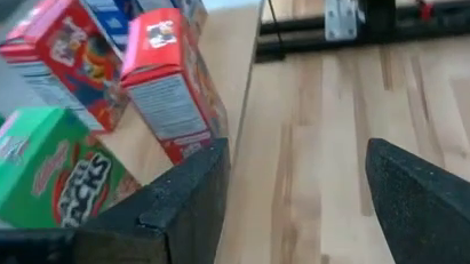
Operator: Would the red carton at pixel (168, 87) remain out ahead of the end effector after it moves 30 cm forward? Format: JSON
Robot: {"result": false}
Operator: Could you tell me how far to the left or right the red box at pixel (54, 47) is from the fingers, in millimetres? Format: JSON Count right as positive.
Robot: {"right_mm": -191}
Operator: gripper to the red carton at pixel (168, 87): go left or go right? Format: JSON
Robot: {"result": "left"}
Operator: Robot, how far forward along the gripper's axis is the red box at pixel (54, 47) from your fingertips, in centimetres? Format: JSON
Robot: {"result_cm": 21.1}
